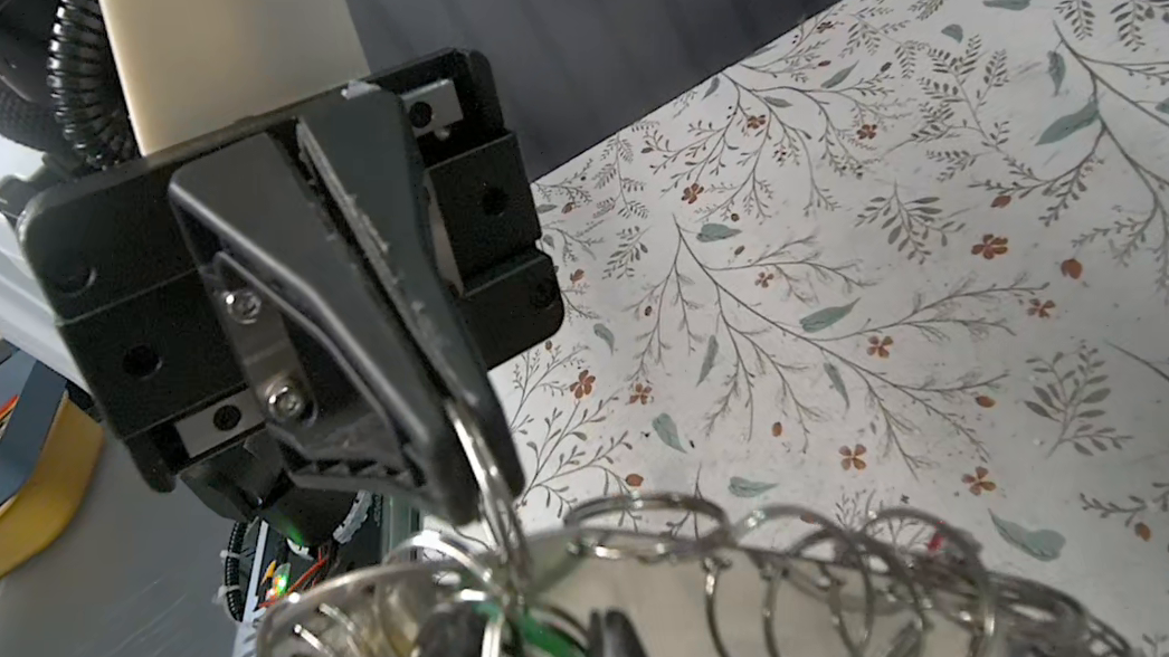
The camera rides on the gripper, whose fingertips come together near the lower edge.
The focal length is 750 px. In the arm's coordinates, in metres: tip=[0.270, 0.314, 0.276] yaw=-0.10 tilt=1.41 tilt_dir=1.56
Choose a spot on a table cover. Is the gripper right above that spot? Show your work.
Table cover: at (1149, 249)
Going straight down, the gripper lands at: (531, 650)
Error right in the picture ≈ 0.200 m
Error up in the picture ≈ 0.233 m
Picture right, in the arm's axes = (cos(yaw), sin(yaw)) = (cos(-0.10), sin(-0.10)) = (0.995, -0.100)
Picture up, in the arm's axes = (-sin(yaw), cos(yaw)) = (0.100, 0.995)
Move = error right × picture right + error up × picture up = 0.200 × (0.995, -0.100) + 0.233 × (0.100, 0.995) = (0.222, 0.212) m
Target = tip + move = (0.270, 0.314) + (0.222, 0.212) = (0.492, 0.526) m
Distance to move = √(0.222² + 0.212²) = 0.307 m
Lined up (within 0.02 m)? 0.307 ≥ 0.02, so no
